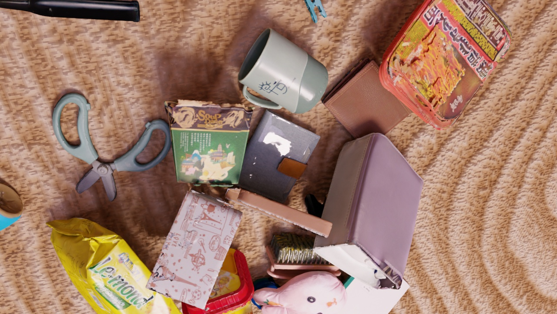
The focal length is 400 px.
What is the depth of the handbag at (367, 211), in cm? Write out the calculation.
Endpoints: (387, 137), (351, 276)
Real size ≈ 22.1 cm
Size in the image = √((387 - 351)² + (276 - 137)²) = 144 px
Depth = focal length × real size / size in the image = 400 × 22.1 / 144 = 61.4 cm
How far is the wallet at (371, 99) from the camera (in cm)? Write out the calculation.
Endpoints: (344, 75), (391, 130)
Real size ≈ 11.5 cm
Size in the image = √((391 - 344)² + (130 - 75)²) = 72 px
Depth = focal length × real size / size in the image = 400 × 11.5 / 72 = 63.9 cm
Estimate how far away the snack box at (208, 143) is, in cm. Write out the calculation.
Endpoints: (165, 110), (252, 110)
Real size ≈ 11.8 cm
Size in the image = 252 - 165 = 87 px
Depth = focal length × real size / size in the image = 400 × 11.8 / 87 = 54.3 cm
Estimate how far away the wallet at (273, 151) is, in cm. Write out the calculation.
Endpoints: (292, 123), (256, 194)
Real size ≈ 12.6 cm
Size in the image = √((292 - 256)² + (194 - 123)²) = 80 px
Depth = focal length × real size / size in the image = 400 × 12.6 / 80 = 63.0 cm
